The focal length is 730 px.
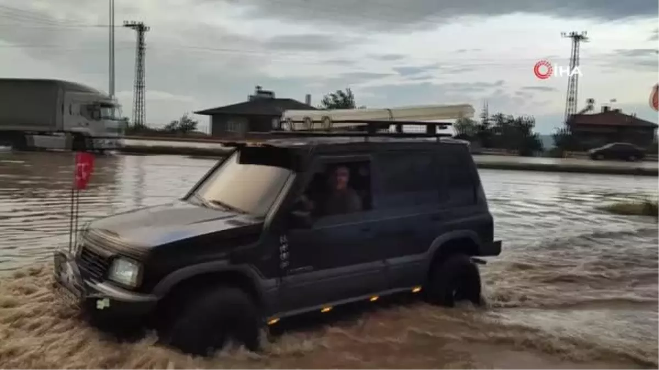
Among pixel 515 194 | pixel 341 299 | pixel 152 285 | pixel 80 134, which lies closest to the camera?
pixel 152 285

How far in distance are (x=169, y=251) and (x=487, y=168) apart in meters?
31.8

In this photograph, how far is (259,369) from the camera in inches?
214

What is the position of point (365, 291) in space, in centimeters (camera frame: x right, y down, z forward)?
(32, 95, 645)

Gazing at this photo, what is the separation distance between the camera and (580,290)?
9.34 metres

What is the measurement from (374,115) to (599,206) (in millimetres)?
9404

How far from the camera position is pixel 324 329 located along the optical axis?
6.50 meters

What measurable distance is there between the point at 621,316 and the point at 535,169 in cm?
2937

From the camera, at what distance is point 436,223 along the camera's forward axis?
280 inches

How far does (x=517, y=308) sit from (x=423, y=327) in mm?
1876

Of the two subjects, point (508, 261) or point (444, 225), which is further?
point (508, 261)

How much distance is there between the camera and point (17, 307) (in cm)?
659

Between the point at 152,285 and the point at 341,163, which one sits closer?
the point at 152,285

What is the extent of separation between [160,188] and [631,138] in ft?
197

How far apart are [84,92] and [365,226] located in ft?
110

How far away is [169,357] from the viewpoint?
16.7ft

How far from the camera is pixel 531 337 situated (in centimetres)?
696

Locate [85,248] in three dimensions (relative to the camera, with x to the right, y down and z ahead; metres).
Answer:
(-1.87, 0.49, 5.59)

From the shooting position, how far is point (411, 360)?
6141mm

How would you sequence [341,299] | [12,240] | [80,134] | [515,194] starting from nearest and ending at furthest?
1. [341,299]
2. [12,240]
3. [515,194]
4. [80,134]

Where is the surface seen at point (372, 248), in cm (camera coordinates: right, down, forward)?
(38, 56, 646)

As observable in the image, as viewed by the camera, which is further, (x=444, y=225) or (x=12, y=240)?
(x=12, y=240)

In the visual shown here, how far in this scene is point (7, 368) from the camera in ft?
16.9
